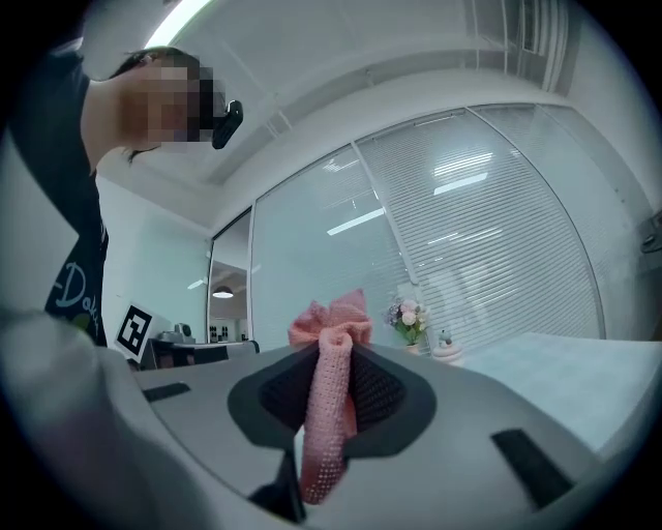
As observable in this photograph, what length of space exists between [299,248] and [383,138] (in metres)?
1.106

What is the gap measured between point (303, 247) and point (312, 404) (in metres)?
0.985

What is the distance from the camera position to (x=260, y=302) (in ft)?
3.455

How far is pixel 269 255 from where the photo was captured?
1147 mm

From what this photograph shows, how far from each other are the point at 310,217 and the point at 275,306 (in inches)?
25.92

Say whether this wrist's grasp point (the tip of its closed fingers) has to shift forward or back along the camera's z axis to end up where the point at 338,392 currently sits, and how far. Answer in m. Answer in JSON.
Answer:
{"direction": "back", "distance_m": 0.027}

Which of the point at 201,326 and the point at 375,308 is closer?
the point at 375,308

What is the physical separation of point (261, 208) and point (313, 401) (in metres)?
1.620

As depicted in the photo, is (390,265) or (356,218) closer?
(390,265)

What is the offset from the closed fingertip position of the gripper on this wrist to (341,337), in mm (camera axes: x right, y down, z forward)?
(12, -2, -6)

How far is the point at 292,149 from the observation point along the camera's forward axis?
1512 mm

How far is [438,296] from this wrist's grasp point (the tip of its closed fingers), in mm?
709

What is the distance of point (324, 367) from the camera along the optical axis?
0.284ft

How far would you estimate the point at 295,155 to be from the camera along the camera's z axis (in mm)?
1434

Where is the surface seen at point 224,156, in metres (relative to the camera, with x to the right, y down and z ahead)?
(-1.596, -1.560, 1.735)

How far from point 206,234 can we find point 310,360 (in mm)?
2416

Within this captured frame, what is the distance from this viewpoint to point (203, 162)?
170.6 cm

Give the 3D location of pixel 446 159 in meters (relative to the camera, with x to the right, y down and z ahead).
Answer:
(0.710, -0.659, 0.756)

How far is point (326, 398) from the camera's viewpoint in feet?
0.252

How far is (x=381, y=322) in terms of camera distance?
700 mm

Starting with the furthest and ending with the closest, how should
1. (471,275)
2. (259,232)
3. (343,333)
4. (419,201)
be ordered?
1. (259,232)
2. (419,201)
3. (471,275)
4. (343,333)

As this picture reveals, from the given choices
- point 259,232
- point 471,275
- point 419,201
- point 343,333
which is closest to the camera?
point 343,333

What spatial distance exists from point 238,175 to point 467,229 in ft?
9.235

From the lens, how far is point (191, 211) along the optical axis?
5.807 ft

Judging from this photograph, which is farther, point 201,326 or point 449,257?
point 201,326

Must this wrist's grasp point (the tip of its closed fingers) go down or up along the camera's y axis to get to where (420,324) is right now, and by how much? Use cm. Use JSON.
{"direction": "down", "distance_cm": 15.2}

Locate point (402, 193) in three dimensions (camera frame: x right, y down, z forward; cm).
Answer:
(40.3, -41.7, 83.3)
